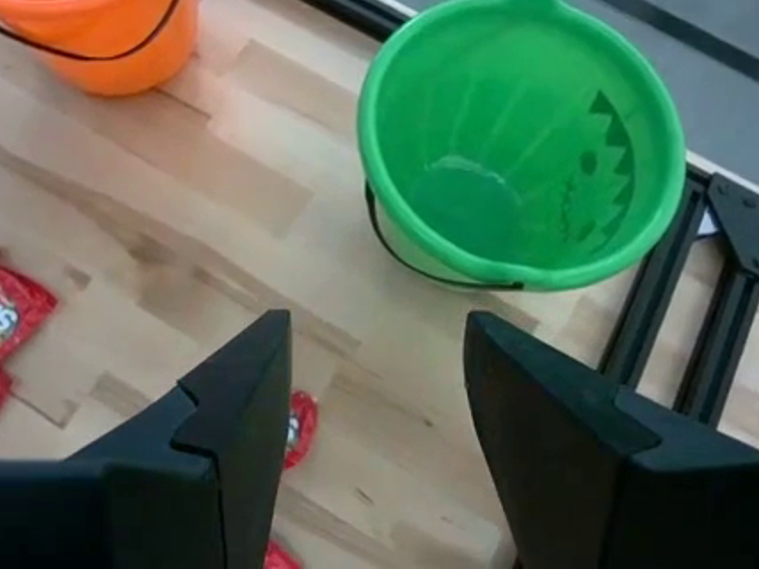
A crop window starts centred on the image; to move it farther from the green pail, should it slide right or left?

left

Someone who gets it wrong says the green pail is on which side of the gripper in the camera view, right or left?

left

